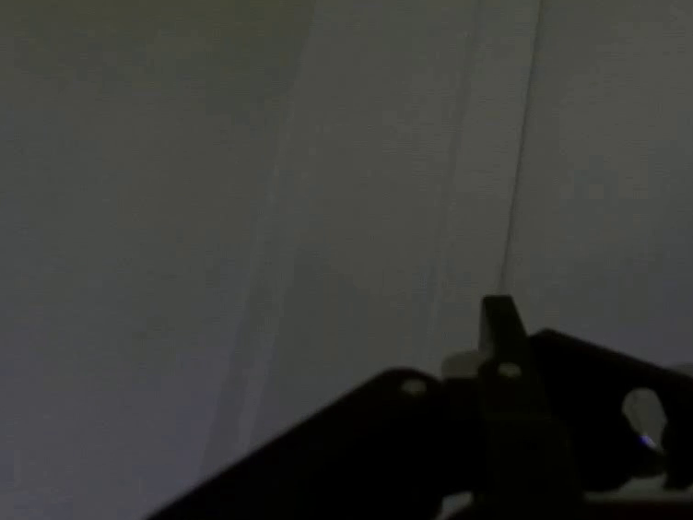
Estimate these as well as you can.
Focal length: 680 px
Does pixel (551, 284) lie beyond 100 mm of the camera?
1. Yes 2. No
1.
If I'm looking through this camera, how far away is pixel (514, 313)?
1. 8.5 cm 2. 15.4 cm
2.
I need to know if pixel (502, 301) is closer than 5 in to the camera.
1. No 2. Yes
1.
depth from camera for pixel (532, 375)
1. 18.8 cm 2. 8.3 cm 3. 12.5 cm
3.
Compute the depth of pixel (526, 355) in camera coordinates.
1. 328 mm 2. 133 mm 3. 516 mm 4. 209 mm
2.
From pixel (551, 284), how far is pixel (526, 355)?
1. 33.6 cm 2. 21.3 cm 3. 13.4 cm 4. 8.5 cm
4.
